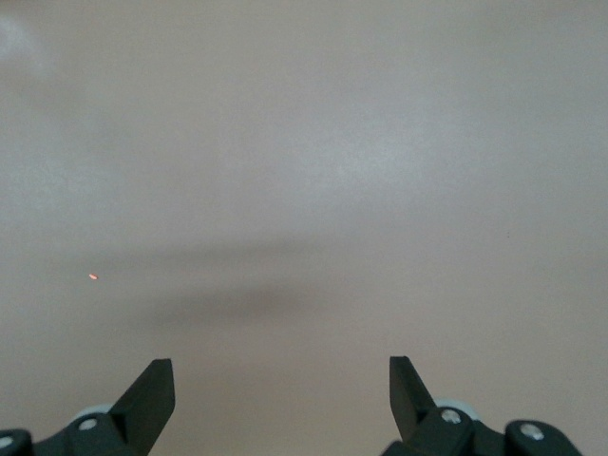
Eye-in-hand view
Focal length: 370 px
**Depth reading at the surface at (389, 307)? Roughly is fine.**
62 centimeters.

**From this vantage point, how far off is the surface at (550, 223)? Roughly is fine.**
60 centimeters.

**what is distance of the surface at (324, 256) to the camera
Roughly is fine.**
62 centimeters.

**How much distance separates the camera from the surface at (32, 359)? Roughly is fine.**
65 centimeters.

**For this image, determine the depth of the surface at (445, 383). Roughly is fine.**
63 centimeters.

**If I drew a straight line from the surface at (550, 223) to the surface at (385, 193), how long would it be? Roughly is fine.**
28 centimeters.

